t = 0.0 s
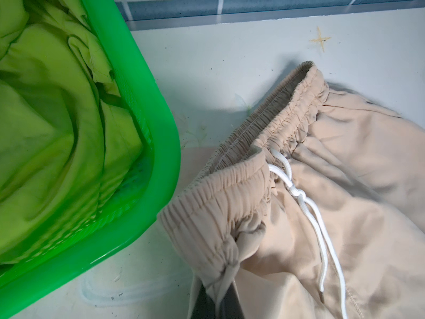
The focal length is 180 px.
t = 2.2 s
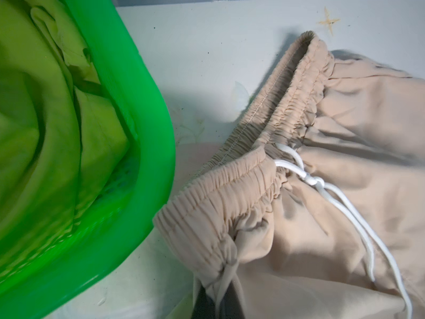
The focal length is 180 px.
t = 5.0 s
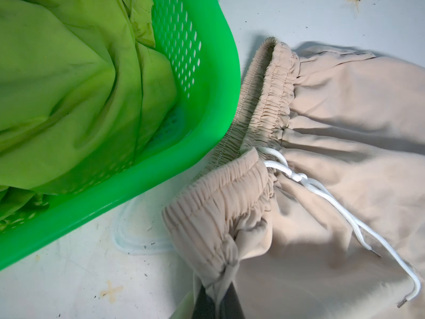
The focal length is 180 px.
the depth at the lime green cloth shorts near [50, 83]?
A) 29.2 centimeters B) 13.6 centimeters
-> B)
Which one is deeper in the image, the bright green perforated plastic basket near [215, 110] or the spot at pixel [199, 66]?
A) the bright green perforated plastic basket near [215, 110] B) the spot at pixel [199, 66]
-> B)
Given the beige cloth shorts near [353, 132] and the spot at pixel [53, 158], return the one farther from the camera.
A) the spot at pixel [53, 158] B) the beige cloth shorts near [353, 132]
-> B)
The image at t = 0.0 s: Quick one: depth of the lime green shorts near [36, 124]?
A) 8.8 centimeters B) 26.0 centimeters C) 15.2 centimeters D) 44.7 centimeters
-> C)
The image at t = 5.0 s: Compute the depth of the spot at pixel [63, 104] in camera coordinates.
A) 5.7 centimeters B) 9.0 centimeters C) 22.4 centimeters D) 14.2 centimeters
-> D)
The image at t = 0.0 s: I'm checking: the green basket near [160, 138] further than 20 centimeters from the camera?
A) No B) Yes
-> A)
